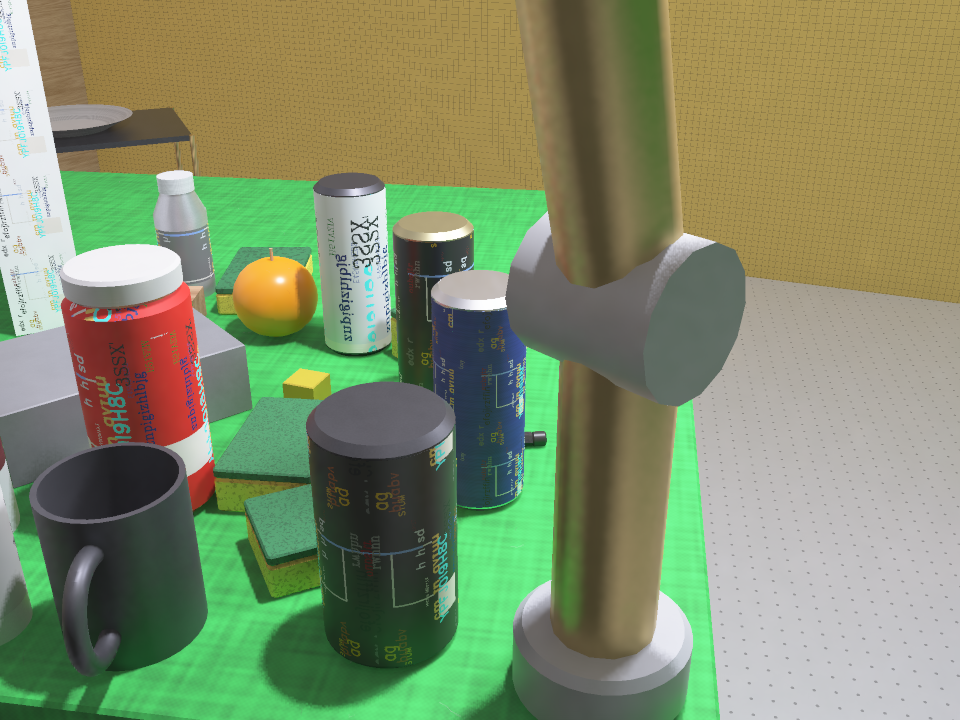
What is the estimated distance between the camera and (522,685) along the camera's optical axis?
1.410 feet

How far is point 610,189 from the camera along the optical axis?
0.32 metres

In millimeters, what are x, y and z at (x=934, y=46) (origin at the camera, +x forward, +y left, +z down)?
(2952, -1375, -949)

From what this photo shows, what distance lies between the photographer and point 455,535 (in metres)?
0.45

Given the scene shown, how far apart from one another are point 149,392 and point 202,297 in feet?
1.04

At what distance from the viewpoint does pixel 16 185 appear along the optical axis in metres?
0.75

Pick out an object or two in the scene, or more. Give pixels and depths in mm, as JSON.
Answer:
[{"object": "can", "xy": [385, 521], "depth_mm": 417}, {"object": "mug", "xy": [121, 555], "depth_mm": 431}]

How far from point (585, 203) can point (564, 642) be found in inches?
7.93

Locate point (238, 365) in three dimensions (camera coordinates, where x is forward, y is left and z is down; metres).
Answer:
(0.666, 0.165, 0.004)

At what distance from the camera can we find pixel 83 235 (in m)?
1.03

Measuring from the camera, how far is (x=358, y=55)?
3660 millimetres

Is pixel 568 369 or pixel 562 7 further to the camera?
pixel 568 369

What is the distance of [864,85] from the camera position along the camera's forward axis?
3.07m

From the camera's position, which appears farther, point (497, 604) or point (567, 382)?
point (497, 604)

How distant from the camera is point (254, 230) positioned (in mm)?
1039

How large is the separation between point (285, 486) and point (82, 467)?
11.9cm

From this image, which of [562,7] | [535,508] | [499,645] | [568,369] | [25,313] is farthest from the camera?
[25,313]

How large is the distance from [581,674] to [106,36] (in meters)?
4.23
